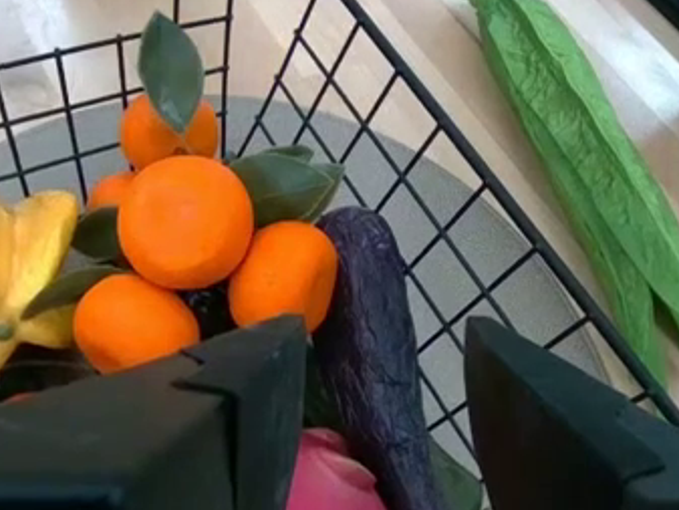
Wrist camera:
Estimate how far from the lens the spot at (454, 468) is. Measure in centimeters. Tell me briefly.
Measured from the camera, the spot at (454, 468) is 26.0 centimeters away.
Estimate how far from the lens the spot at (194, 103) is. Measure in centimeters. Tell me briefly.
Measured from the camera, the spot at (194, 103) is 26.2 centimeters away.
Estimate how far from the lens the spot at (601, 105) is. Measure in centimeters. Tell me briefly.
Measured from the camera, the spot at (601, 105) is 38.8 centimeters away.
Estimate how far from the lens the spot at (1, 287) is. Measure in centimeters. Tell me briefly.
Measured from the camera, the spot at (1, 287) is 21.4 centimeters away.
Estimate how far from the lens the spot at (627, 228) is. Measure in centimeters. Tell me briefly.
Measured from the camera, the spot at (627, 228) is 35.5 centimeters away.
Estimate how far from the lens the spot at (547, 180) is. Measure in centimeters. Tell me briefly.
Measured from the camera, the spot at (547, 180) is 42.0 centimeters away.
